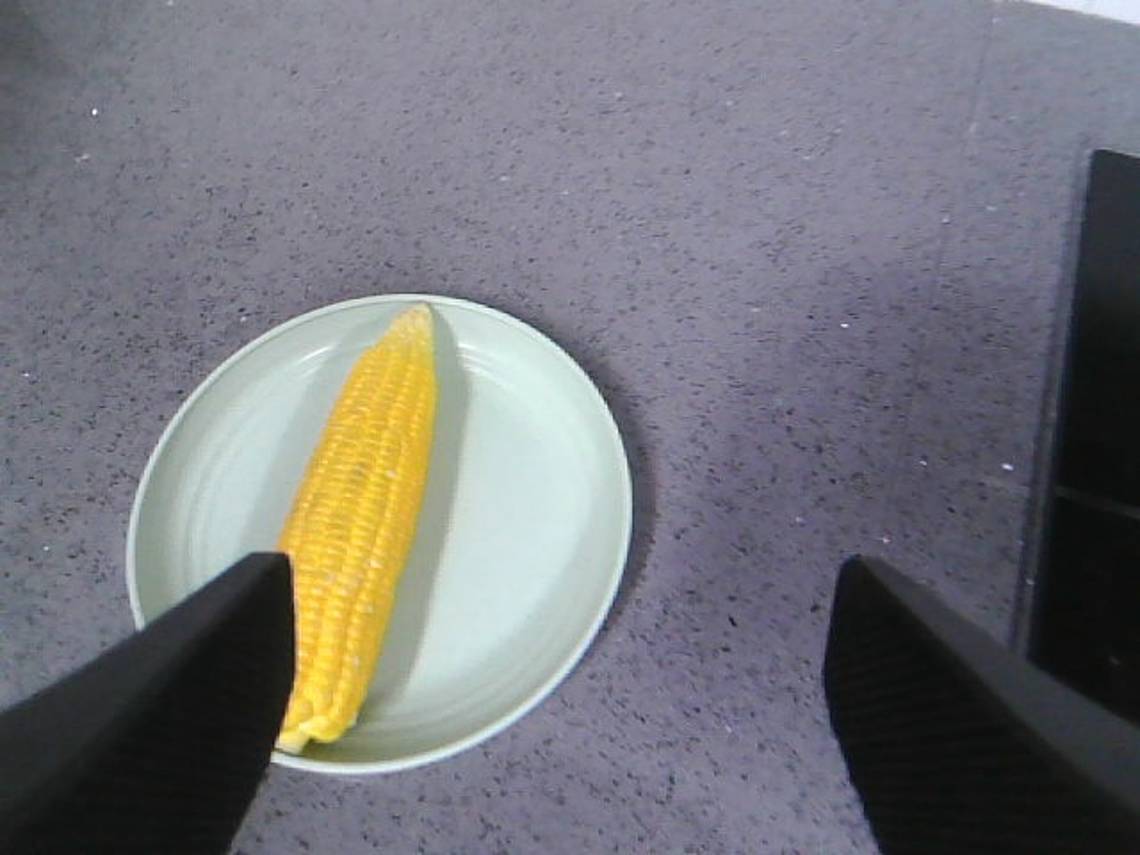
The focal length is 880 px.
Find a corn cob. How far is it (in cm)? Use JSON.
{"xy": [350, 526], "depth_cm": 31.9}
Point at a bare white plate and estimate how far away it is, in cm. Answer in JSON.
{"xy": [517, 561], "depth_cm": 35.6}
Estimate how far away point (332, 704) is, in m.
0.298
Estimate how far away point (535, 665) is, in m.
0.328
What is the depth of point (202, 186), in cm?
46.0
